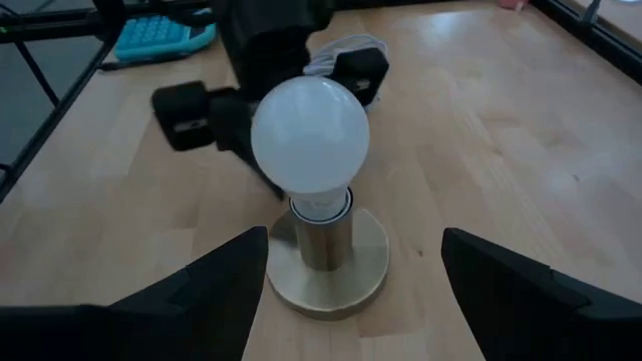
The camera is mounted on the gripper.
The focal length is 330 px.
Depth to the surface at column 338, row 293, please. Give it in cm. Approximately 22.9 centimetres
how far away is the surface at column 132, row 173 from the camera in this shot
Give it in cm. Approximately 34.3 centimetres
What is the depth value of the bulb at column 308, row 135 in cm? Approximately 14.3 centimetres
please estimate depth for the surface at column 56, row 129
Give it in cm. Approximately 40.2 centimetres
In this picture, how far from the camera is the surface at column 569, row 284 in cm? Approximately 6.8 centimetres
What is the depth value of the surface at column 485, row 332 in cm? Approximately 8.5 centimetres
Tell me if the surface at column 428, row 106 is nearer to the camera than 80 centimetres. Yes
